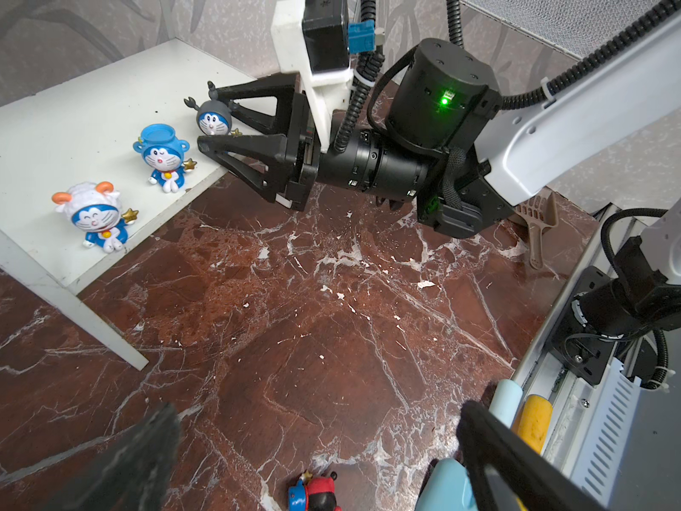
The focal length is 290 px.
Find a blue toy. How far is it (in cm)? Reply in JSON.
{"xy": [159, 146], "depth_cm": 21.2}
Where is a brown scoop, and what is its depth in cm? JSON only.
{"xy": [537, 210], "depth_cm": 54.9}
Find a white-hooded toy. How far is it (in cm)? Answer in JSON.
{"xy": [88, 203], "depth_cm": 17.7}
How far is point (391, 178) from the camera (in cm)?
26.5
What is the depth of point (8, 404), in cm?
28.4
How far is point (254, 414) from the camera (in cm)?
31.0
